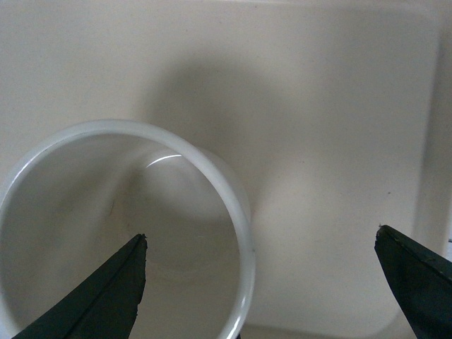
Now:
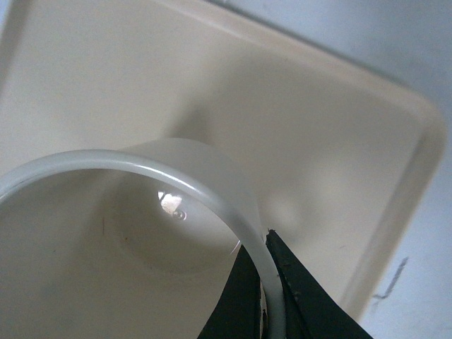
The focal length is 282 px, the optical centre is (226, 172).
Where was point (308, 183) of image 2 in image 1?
[329, 124]
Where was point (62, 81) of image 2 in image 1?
[35, 105]
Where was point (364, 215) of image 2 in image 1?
[407, 138]
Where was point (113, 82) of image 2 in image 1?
[85, 88]
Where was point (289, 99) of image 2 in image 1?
[275, 39]
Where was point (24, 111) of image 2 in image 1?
[7, 148]
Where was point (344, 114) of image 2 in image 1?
[342, 33]
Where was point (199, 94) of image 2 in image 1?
[176, 68]
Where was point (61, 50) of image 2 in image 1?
[25, 74]
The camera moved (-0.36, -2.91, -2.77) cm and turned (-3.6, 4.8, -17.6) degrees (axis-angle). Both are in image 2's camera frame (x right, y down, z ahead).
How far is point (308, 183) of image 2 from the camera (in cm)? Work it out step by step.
In image 1: (329, 124)
Lens distortion: small
Without the rotation = (329, 124) rotated by (3.6, -4.8, 17.6) degrees = (316, 137)
Parallax in y = 137 − 183 = -46 px
Pixels from centre = 137 − 172 = -35 px
Depth = (focal length × move down − pixels from centre × move ahead) ÷ parallax = (282 × (-2.91) − (-35) × (-2.77)) ÷ (-46) = (-820.62 − 96.95) ÷ (-46) = -917.57 ÷ (-46) = 19.9 cm
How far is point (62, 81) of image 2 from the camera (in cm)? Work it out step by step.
In image 1: (35, 105)
Lens distortion: small
Without the rotation = (35, 105) rotated by (3.6, -4.8, 17.6) degrees = (29, 18)
Parallax in y = 18 − 81 = -63 px
Pixels from centre = 18 − 172 = -154 px
Depth = (focal length × move down − pixels from centre × move ahead) ÷ parallax = (282 × (-2.91) − (-154) × (-2.77)) ÷ (-63) = (-820.62 − 426.58) ÷ (-63) = -1247.2 ÷ (-63) = 19.8 cm
